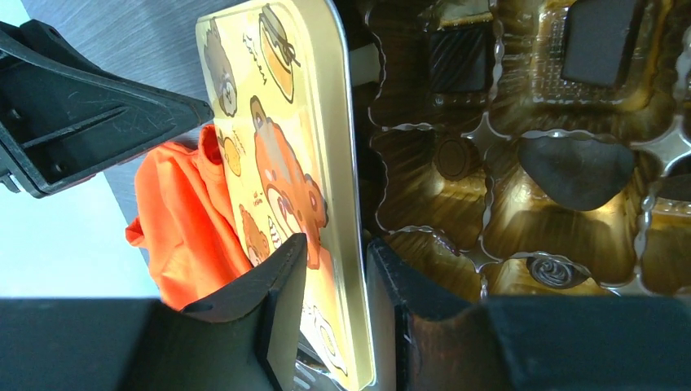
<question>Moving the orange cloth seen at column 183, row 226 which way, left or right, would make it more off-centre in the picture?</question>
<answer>left</answer>
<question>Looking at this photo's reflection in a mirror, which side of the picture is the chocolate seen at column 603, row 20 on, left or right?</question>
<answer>left</answer>
